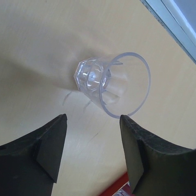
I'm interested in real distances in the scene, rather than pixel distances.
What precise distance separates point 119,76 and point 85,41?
0.07m

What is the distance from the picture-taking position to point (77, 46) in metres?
0.19

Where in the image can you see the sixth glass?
(110, 84)

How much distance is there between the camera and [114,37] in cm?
21.3

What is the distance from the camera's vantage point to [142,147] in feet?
0.26

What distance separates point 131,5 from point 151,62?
0.09 m

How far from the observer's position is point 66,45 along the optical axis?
181 millimetres

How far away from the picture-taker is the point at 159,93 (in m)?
0.29

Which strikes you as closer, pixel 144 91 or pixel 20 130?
pixel 20 130

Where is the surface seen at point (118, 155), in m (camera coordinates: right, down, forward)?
(0.035, 0.101, 0.278)

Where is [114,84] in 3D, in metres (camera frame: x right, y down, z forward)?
(0.023, -0.019, 0.229)

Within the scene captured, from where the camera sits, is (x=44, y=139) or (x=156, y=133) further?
(x=156, y=133)

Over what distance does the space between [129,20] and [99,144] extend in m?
0.18

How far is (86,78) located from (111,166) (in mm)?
168

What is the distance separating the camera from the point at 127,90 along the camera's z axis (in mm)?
248

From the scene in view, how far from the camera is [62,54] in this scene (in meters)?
0.18

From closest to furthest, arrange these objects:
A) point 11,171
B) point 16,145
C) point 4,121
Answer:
point 11,171
point 16,145
point 4,121

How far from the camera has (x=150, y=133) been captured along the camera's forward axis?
96mm
